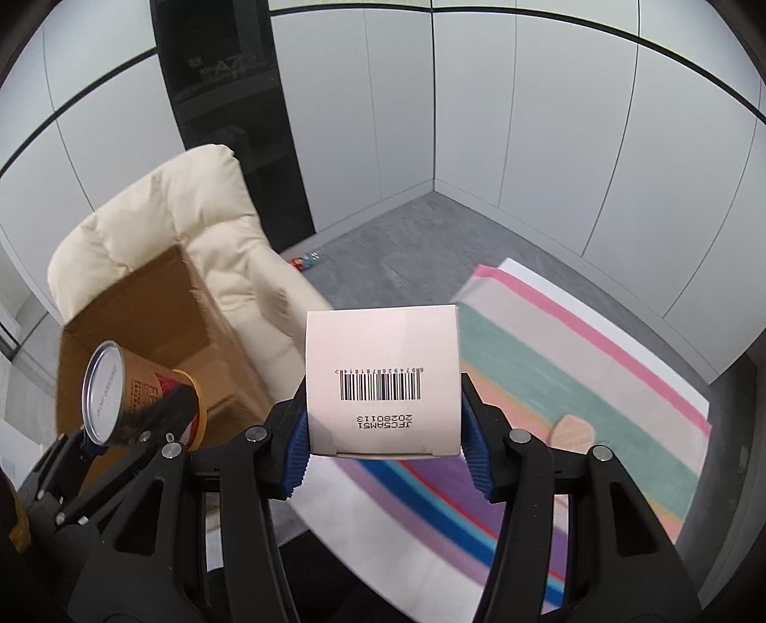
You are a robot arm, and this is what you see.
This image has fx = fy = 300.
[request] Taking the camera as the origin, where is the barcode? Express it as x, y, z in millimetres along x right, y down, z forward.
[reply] [2, 25, 88]
